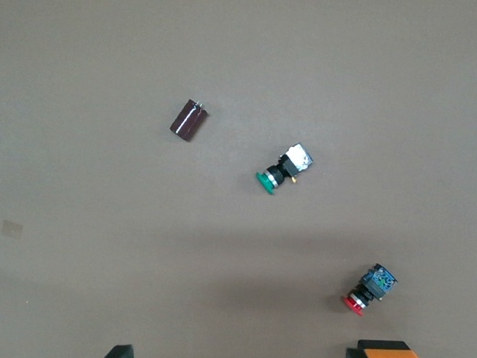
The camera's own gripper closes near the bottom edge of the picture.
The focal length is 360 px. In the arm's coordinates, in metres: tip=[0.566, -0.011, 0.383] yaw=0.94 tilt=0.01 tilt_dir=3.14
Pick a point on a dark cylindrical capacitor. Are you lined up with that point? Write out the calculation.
Dark cylindrical capacitor: pixel (191, 118)
Going straight down, the gripper lands at: (258, 236)
Error right in the image: about -0.090 m
Error up in the image: about 0.171 m
Image right, in the arm's axes = (cos(yaw), sin(yaw)) = (cos(0.94), sin(0.94)) = (0.590, 0.808)
Image up, in the arm's axes = (-sin(yaw), cos(yaw)) = (-0.808, 0.590)
Move = error right * image right + error up * image up = -0.090 * (0.590, 0.808) + 0.171 * (-0.808, 0.590) = (-0.191, 0.028) m
New position = tip + move = (0.566, -0.011) + (-0.191, 0.028) = (0.375, 0.017) m
Length of the move = sqrt((-0.191)^2 + 0.028^2) = 0.193 m
Lined up (within 0.02 m)? 0.193 >= 0.02, so no
